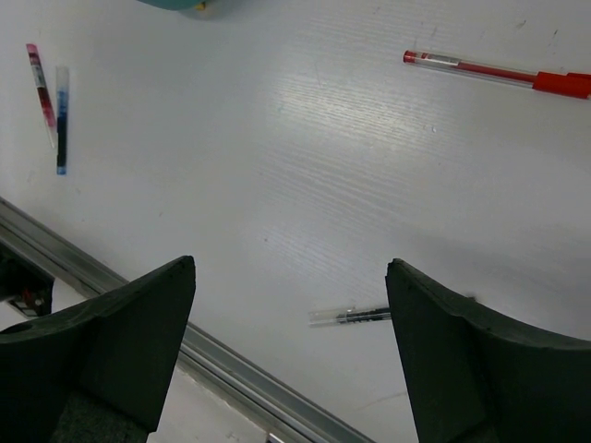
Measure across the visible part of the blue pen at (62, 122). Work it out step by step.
Actual span ≈ 14.1 cm
Edge pixels: (62, 66), (62, 174)
Span in pixels = 174 - 66 = 108 px
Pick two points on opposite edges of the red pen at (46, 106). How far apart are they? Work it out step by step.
Actual span ≈ 13.9 cm
Edge pixels: (31, 44), (57, 147)
Span in pixels = √((57 - 31)² + (147 - 44)²) = 106 px
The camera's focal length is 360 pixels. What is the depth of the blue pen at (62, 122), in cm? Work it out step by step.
Depth = focal length · actual span / span in pixels = 360 · 14.1 / 108 = 47.0 cm
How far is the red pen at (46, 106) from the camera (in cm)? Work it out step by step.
Depth = focal length · actual span / span in pixels = 360 · 13.9 / 106 = 47.2 cm
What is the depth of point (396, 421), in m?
0.308
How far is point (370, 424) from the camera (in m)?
0.322
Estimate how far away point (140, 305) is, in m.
0.100
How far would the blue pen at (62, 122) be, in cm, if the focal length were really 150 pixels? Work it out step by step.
Depth = focal length · actual span / span in pixels = 150 · 14.1 / 108 = 19.6 cm
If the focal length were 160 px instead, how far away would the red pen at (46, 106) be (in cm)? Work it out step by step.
Depth = focal length · actual span / span in pixels = 160 · 13.9 / 106 = 21.0 cm
